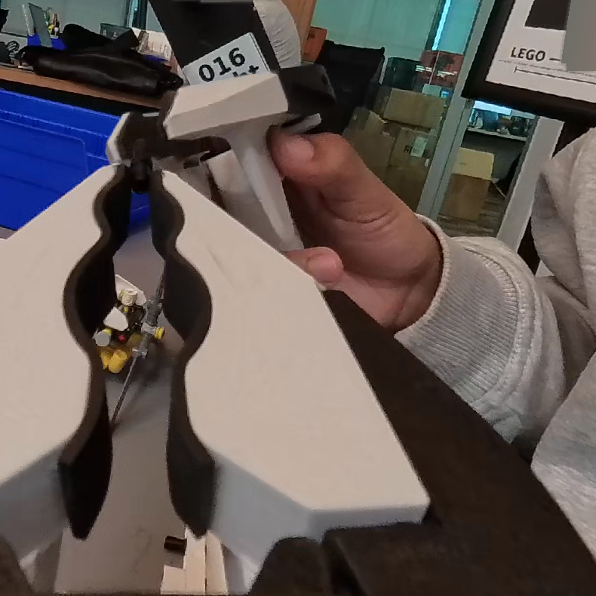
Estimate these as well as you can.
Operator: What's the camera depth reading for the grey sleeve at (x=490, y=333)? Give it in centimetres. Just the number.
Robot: 32.6
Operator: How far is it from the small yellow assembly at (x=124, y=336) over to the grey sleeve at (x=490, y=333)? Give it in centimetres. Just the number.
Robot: 18.3
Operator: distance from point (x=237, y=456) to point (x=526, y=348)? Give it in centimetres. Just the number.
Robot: 28.3
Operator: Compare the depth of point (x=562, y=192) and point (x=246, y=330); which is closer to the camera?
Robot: point (x=246, y=330)
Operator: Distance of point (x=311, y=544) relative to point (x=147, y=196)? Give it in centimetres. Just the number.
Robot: 7.6
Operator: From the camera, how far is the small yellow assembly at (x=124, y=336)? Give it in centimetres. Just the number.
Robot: 32.7
